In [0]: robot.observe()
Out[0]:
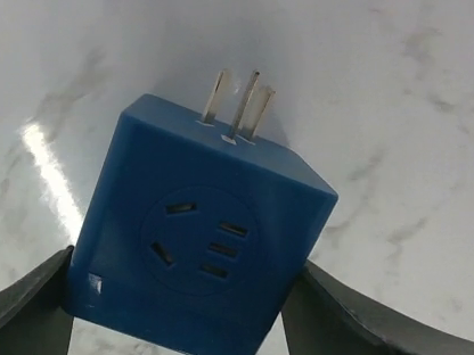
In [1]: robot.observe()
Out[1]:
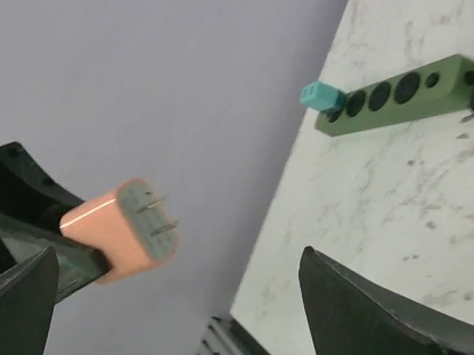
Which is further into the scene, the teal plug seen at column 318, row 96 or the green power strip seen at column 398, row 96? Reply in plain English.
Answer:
Out of the teal plug seen at column 318, row 96 and the green power strip seen at column 398, row 96, the one further from the camera is the teal plug.
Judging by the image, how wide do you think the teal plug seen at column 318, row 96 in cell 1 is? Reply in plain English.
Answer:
The true width of the teal plug seen at column 318, row 96 in cell 1 is 3.6 centimetres.
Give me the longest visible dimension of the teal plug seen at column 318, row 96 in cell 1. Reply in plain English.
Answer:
In the real world, the longest dimension of the teal plug seen at column 318, row 96 in cell 1 is about 5.7 centimetres.
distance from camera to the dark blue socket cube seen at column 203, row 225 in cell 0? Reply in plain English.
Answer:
The dark blue socket cube seen at column 203, row 225 in cell 0 appears at a camera distance of 11.2 centimetres.
